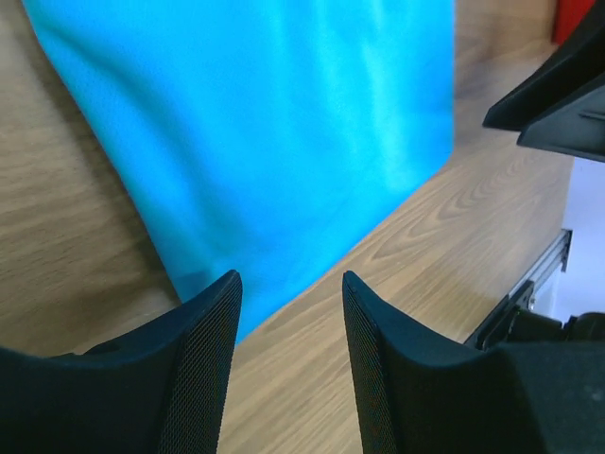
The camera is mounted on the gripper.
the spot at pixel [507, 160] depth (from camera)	408 millimetres
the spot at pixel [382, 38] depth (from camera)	196 millimetres
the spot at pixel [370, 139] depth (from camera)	208 millimetres
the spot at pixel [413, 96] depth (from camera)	226 millimetres
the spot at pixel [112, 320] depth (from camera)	143 millimetres
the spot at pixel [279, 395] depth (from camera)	223 millimetres
